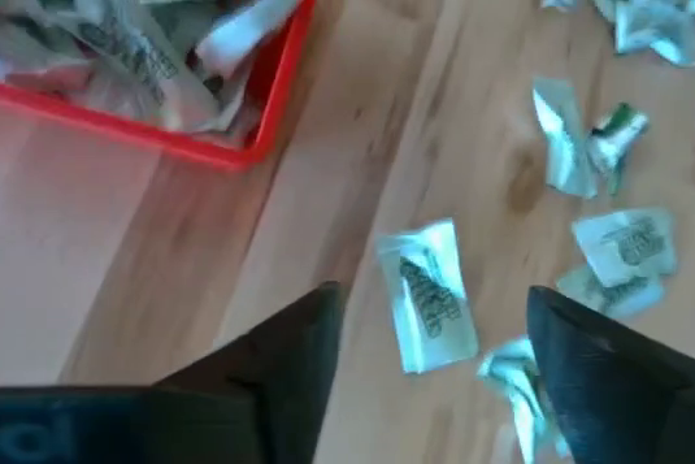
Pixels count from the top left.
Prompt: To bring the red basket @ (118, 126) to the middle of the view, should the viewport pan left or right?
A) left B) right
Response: A

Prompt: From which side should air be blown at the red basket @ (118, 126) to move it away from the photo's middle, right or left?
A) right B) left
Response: A

